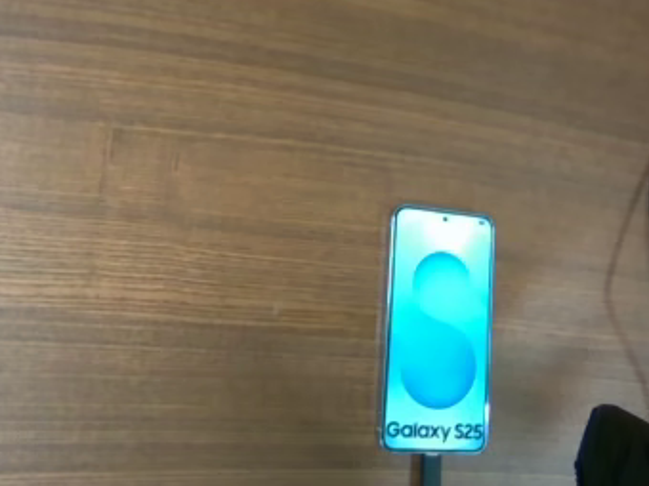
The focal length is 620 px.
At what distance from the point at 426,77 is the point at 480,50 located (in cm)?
4.8

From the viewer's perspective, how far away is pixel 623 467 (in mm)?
88

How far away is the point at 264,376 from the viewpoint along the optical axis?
35.2cm

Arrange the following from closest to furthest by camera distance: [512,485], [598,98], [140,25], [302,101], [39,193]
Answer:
[39,193], [140,25], [302,101], [512,485], [598,98]

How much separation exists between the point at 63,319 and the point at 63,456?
0.229 ft

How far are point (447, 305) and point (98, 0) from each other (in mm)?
273

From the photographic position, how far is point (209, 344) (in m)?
0.34

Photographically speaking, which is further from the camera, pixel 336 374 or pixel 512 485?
pixel 512 485

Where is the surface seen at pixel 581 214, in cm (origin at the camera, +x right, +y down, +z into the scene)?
(17.7, -2.0, 43.9)

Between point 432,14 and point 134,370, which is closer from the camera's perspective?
point 134,370

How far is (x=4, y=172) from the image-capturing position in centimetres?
31.4

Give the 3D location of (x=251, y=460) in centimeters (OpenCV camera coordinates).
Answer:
(-4.1, 12.0, 34.5)

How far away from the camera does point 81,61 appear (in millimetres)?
332

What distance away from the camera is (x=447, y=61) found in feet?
1.36

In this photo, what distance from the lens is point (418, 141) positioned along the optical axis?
40.1 centimetres

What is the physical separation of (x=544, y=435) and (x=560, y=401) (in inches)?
0.98

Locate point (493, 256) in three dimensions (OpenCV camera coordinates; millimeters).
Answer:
(107, 8, 402)

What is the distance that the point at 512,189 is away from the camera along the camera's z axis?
0.42 m

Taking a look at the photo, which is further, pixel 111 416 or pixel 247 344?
pixel 247 344

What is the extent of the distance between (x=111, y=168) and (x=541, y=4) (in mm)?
322

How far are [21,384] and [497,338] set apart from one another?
28.2 cm

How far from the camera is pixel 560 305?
42.6 cm

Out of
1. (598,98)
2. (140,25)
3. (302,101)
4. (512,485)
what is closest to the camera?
(140,25)
